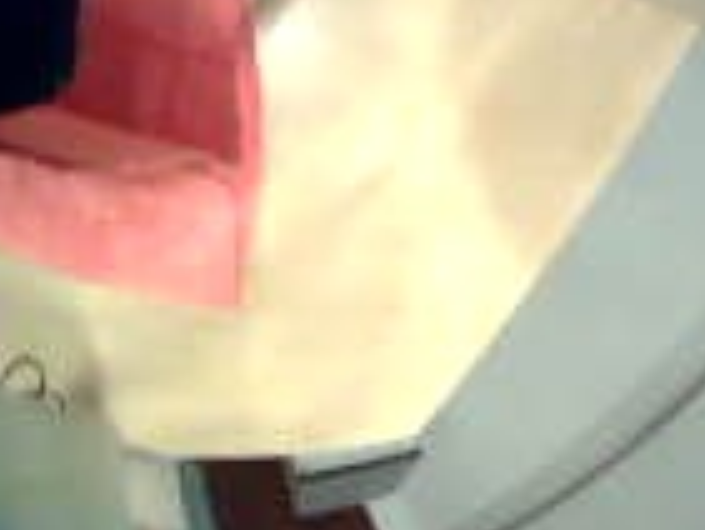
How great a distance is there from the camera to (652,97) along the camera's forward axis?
20.0 centimetres

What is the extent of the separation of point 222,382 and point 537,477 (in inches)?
34.71

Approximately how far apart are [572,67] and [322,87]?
0.148 metres

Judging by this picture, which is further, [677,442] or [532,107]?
[677,442]

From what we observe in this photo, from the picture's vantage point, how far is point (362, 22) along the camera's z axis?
14.6 centimetres

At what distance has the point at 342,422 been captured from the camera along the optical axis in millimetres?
417

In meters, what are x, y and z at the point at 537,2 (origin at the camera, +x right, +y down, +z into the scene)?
(0.086, -0.133, 0.143)

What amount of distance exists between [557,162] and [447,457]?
119.9cm

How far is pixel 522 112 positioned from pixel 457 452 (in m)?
1.184

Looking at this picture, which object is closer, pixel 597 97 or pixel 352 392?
pixel 597 97

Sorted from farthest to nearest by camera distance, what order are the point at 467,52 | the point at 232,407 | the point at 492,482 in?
the point at 492,482 → the point at 232,407 → the point at 467,52

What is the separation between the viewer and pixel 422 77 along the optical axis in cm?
16.9

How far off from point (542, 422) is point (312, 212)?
0.876 m

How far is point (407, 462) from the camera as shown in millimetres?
1208

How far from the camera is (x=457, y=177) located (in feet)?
0.719

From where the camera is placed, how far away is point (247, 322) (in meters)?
0.271

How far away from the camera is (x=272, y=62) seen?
0.507ft

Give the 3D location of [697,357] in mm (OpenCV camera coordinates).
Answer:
(574, 217, 490)

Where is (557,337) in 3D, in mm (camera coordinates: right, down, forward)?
(443, 188, 783)

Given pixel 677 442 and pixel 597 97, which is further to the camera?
pixel 677 442

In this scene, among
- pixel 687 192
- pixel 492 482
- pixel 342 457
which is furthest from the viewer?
pixel 342 457

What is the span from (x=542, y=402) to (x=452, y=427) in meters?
0.394

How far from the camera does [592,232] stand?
684mm
